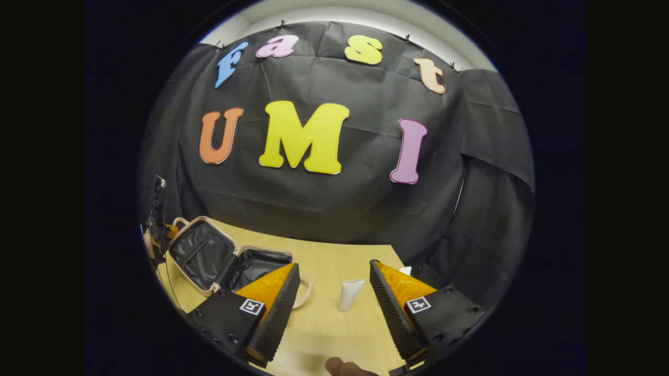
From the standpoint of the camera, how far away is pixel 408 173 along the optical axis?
70.4cm

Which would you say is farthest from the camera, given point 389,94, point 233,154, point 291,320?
point 233,154

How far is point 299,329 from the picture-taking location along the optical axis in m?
0.36

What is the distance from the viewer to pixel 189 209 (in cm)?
80.5

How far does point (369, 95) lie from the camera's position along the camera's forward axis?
602 millimetres

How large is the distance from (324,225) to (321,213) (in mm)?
73

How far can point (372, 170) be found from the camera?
691 mm

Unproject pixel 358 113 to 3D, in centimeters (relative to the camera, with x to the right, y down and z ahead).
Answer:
(11.8, -43.4, 62.8)

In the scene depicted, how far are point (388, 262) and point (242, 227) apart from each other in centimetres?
76.8

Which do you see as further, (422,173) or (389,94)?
(422,173)

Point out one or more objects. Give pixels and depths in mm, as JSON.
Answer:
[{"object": "suitcase", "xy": [219, 258], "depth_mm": 495}, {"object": "table", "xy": [334, 261], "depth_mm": 708}]

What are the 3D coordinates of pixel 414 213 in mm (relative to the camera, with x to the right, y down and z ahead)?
(428, 56, 809)

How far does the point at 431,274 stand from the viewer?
936mm

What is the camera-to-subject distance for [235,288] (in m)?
0.44

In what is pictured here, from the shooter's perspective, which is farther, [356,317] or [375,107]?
[375,107]

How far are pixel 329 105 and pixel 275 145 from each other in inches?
11.92

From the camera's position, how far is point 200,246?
0.51 metres

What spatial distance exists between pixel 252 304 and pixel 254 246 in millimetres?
608
